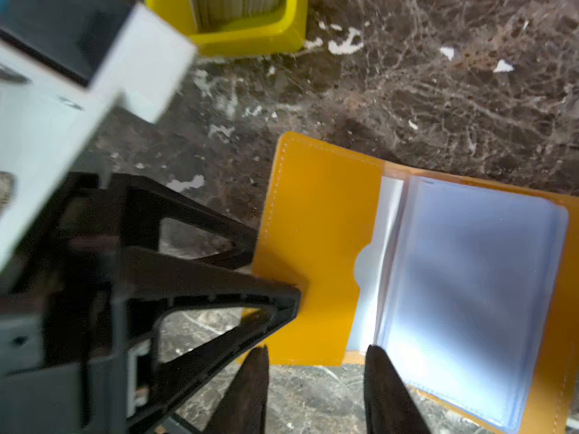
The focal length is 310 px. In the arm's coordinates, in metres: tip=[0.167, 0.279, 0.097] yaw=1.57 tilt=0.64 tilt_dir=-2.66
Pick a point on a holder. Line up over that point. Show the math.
Holder: at (319, 235)
Where the gripper would land: (355, 303)
Error right in the image ~ -0.013 m
Error up in the image ~ 0.033 m
Image right, in the arm's axes = (cos(yaw), sin(yaw)) = (cos(1.57), sin(1.57)) = (0.001, 1.000)
Image up, in the arm's axes = (-sin(yaw), cos(yaw)) = (-1.000, 0.001)
Move = error right * image right + error up * image up = -0.013 * (0.001, 1.000) + 0.033 * (-1.000, 0.001) = (-0.033, -0.013) m
New position = tip + move = (0.167, 0.279) + (-0.033, -0.013) = (0.134, 0.266) m
Distance to move = sqrt((-0.033)**2 + (-0.013)**2) = 0.035 m
Lined up before the move (within 0.02 m)? 0.035 >= 0.02, so no
